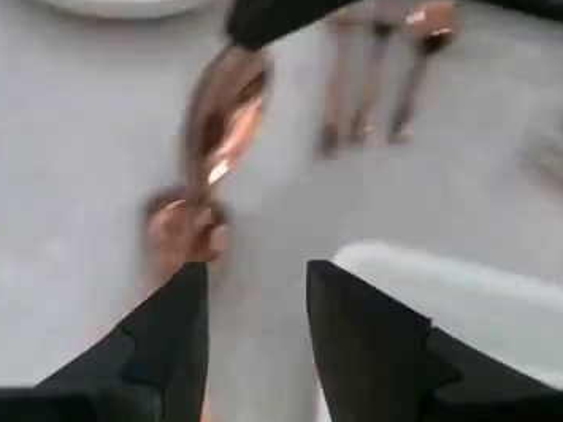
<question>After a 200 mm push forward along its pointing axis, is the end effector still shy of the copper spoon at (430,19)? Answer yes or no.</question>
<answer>yes</answer>
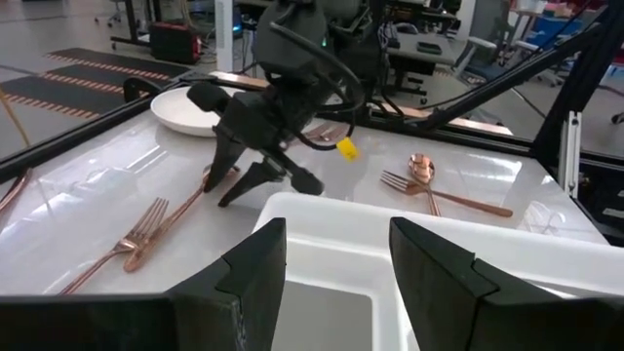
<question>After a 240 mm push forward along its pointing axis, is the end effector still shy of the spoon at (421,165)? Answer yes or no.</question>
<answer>yes</answer>
